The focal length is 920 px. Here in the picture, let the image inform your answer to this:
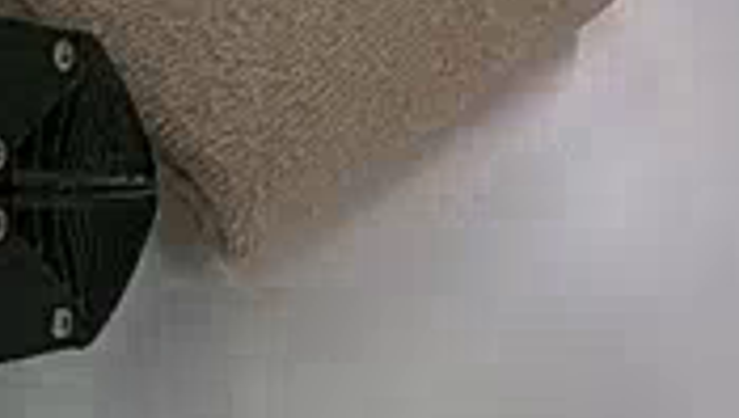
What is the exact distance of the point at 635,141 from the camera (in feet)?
0.946

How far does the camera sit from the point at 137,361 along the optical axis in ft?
0.691

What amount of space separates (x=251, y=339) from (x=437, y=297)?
5.0 centimetres

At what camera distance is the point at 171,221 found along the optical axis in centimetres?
22.8

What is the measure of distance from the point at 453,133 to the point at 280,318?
0.080 m

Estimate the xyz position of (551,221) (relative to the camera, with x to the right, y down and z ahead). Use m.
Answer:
(0.053, 0.004, 0.262)

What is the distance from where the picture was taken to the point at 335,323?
22.8 centimetres

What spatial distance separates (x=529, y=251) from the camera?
10.03 inches

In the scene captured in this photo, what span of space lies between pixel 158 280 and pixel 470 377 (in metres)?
0.079

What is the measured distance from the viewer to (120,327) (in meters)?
0.214

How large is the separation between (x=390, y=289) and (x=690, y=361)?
0.289ft

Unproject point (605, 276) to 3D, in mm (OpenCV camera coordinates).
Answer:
(68, 19, 258)

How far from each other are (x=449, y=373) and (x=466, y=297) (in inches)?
0.87

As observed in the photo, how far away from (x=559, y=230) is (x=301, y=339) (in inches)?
3.33

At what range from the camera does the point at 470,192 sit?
25.9 cm

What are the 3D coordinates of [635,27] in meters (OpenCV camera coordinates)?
(0.095, -0.065, 0.316)

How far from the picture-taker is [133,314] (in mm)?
216

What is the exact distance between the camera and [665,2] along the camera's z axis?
328mm
